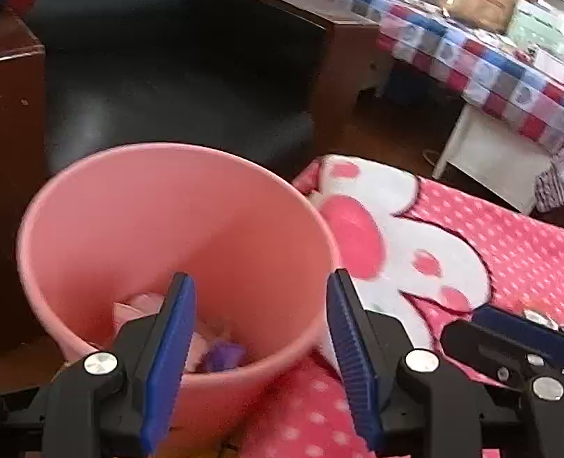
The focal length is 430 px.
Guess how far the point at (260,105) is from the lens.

854 mm

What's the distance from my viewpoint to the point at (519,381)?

135 mm

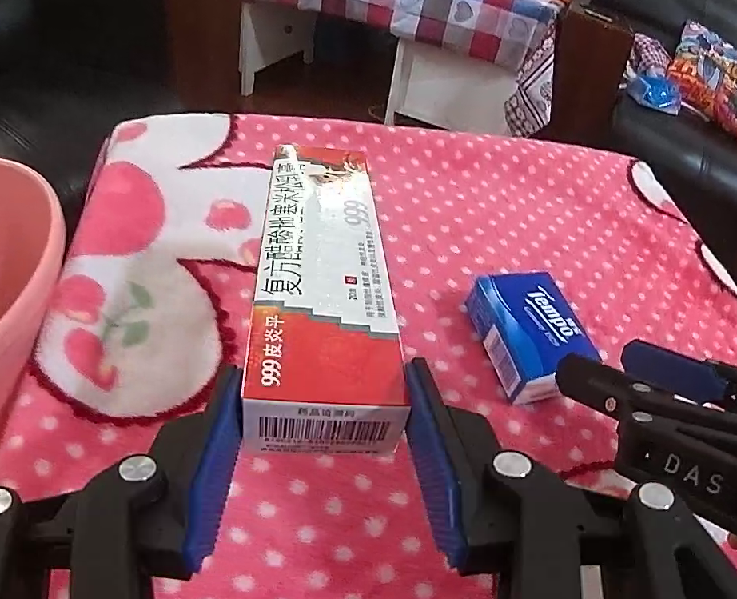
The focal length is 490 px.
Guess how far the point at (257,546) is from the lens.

178 mm

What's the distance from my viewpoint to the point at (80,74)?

756 mm

